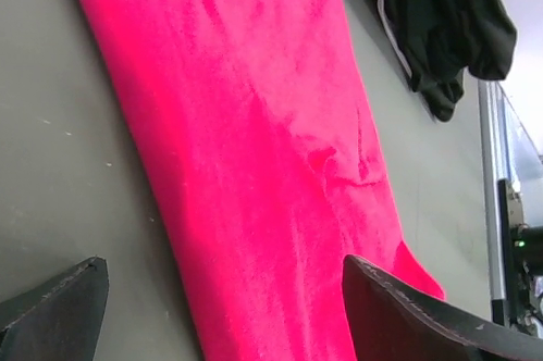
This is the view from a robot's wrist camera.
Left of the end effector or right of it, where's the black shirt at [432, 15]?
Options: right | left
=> right
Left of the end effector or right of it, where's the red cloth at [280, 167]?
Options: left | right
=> right
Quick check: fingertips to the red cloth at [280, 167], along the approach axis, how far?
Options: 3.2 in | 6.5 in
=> 3.2 in
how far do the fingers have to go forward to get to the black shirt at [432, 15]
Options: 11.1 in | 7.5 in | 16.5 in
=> 11.1 in
